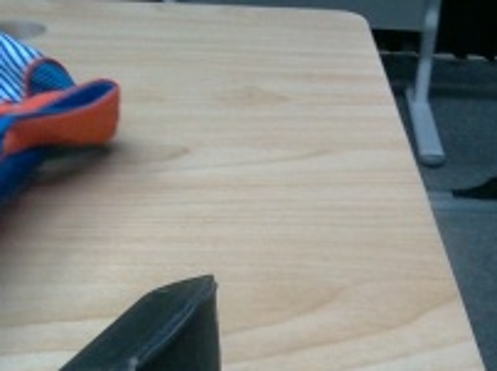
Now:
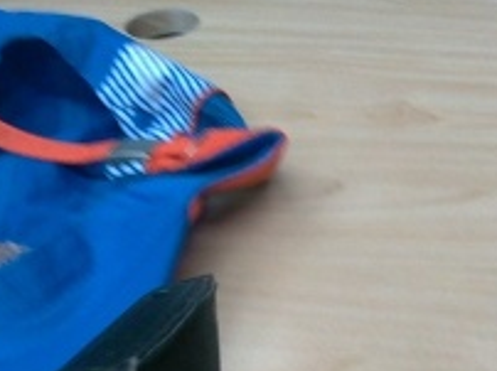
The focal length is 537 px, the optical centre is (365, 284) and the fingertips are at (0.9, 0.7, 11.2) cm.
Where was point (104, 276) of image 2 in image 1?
out of view
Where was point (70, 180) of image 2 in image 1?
out of view
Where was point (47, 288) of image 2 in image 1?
out of view
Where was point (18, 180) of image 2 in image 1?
out of view
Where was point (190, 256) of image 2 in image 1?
[19, 210]
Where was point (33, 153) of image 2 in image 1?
out of view
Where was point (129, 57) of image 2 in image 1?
out of view
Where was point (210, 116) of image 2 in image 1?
[41, 84]
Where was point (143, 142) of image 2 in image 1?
out of view
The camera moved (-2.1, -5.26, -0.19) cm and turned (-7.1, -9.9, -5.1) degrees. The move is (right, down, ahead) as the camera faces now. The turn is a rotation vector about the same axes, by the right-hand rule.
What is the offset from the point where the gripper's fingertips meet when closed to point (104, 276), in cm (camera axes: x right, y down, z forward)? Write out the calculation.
Same point in image 1: out of view, so can't triangulate
Depth ≈ 18.2 cm
Right of the camera = (x - centre x) * depth / focal length = (104 - 365) * 18.2 / 537 = -8.8 cm
Down from the camera = (y - centre y) * depth / focal length = (276 - 284) * 18.2 / 537 = -0.3 cm
From the fingertips = (right, down, depth) - fingertips = (-8.8, -0.3, 18.2) - (0.9, 0.7, 11.2) = (-9.7, -1.0, 7.0) cm
Between the fingers? no
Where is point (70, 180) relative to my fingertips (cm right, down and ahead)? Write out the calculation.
Same point in image 1: out of view, so can't triangulate
Depth ≈ 23.1 cm
Right of the camera = (x - centre x) * depth / focal length = (70 - 365) * 23.1 / 537 = -12.7 cm
Down from the camera = (y - centre y) * depth / focal length = (180 - 284) * 23.1 / 537 = -4.5 cm
From the fingertips = (right, down, depth) - fingertips = (-12.7, -4.5, 23.1) - (0.9, 0.7, 11.2) = (-13.6, -5.2, 11.9) cm
Between the fingers? no
